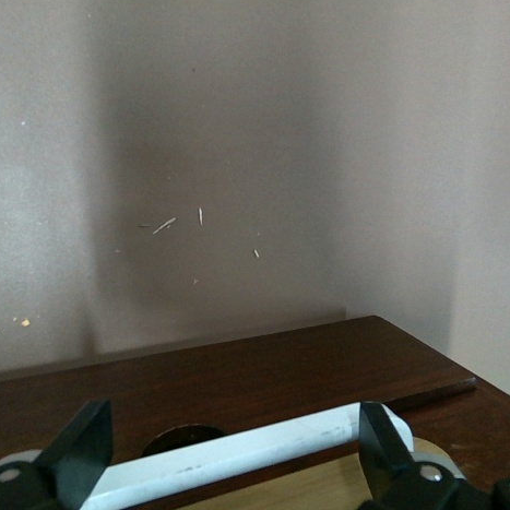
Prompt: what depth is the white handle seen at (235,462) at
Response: 0.160 metres, roughly.

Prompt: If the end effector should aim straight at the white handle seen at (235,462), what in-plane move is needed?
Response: It needs 0.001 metres to the right and 0.017 metres down.

